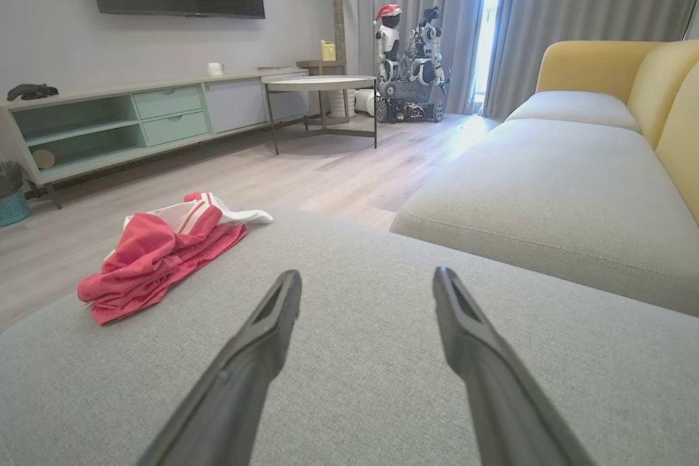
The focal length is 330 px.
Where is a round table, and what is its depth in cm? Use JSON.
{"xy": [321, 86], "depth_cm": 202.5}
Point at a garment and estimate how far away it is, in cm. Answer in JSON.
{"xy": [158, 252], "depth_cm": 38.4}
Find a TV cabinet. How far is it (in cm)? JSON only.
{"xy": [135, 124], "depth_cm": 181.5}
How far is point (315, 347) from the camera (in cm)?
31.1
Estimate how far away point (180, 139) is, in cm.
204.3
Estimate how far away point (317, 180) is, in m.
1.851
